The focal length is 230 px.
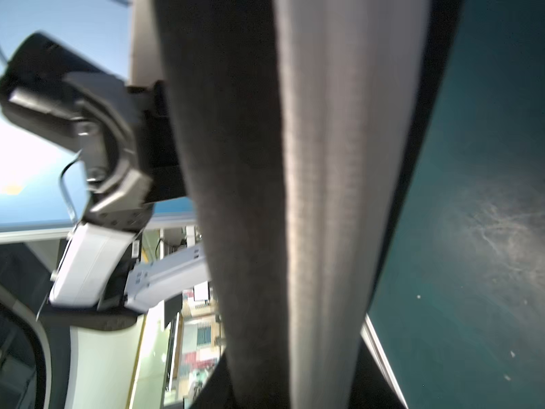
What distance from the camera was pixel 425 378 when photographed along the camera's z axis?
0.662ft

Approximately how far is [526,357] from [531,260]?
0.179 feet

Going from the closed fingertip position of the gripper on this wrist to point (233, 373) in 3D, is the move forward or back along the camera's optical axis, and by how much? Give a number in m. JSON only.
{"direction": "back", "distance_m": 0.039}

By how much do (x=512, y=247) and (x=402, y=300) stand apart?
4.56 inches

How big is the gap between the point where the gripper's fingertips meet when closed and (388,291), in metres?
0.192

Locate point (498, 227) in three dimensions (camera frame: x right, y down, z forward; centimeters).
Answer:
(14.4, 1.4, 13.6)

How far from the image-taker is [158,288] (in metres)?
0.349

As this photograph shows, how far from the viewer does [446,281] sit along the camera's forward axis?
0.174 m

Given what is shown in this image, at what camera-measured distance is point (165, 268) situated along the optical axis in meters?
0.361

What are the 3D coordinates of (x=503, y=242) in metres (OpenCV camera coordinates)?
(0.145, 0.022, 0.134)

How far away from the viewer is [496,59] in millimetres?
128

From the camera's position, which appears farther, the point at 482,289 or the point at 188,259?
the point at 188,259

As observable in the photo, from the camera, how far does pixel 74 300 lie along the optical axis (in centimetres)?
31.4

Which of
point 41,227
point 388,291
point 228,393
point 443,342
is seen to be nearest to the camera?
point 228,393

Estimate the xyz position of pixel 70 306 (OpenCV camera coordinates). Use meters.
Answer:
(-0.252, 0.119, 0.316)

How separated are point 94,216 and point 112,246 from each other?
4.1 cm

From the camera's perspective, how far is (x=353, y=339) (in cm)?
5.5

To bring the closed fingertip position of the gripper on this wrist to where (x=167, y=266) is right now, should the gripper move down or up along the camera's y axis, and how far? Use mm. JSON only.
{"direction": "down", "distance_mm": 39}

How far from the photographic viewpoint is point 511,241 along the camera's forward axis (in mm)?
129

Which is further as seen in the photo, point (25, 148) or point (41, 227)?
point (41, 227)

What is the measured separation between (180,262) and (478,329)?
13.99 inches

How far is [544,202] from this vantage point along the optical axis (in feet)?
0.371

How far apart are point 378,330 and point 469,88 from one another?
0.244m

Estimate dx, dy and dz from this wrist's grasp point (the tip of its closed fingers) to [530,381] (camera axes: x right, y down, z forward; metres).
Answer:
(0.142, 0.050, 0.030)

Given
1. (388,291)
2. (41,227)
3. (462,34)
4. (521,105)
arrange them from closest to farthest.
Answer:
1. (521,105)
2. (462,34)
3. (388,291)
4. (41,227)

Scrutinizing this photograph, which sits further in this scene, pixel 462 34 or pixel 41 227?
pixel 41 227

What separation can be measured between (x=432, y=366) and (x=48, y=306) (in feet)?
1.399
